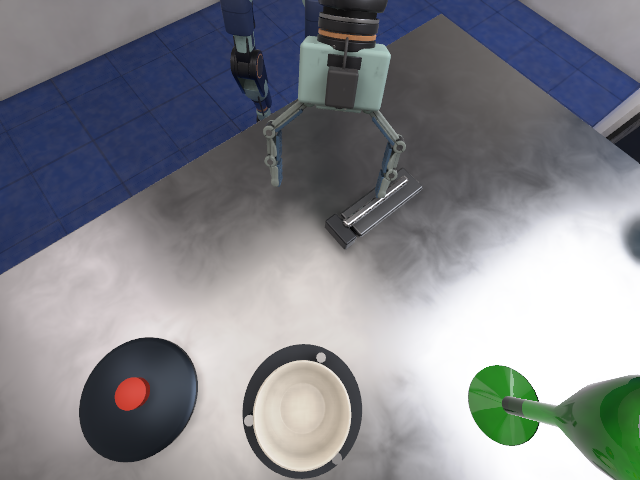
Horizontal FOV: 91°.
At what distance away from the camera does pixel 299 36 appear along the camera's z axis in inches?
72.27

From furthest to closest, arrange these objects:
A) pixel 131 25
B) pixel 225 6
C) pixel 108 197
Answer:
1. pixel 131 25
2. pixel 108 197
3. pixel 225 6

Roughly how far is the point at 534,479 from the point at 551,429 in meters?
0.064

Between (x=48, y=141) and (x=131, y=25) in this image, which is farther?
(x=131, y=25)

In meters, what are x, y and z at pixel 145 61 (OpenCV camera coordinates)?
(-0.960, -0.982, 1.720)

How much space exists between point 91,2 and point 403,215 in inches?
77.46

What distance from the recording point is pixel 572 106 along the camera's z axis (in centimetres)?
172.6

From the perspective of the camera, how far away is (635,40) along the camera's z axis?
5.635 ft

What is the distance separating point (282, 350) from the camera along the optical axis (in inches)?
16.35

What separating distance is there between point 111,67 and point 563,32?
267.4 centimetres

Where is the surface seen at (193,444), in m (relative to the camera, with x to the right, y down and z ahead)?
(-0.154, 0.249, 0.381)

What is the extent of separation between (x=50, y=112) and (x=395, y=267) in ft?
6.443

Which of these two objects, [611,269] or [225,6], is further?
[225,6]

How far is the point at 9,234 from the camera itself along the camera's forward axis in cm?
134.4

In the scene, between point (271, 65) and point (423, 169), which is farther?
point (271, 65)

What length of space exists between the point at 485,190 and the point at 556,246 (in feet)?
0.449

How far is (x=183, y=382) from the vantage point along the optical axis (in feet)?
1.291

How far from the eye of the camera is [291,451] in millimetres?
357

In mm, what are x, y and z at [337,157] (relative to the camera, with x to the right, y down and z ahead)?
(30, -141, 536)

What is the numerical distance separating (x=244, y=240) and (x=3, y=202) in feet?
5.242

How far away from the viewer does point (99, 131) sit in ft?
5.076

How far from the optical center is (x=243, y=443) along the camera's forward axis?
0.383 meters

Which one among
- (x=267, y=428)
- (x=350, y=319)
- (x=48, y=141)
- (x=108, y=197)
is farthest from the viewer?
(x=48, y=141)
